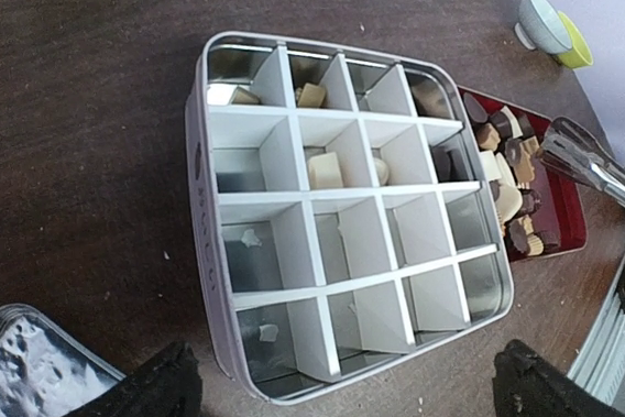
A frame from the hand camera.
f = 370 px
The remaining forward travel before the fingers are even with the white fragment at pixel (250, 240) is four inches.
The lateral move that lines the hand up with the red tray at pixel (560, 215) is ten inches right.
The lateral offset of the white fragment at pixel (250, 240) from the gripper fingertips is two inches left.
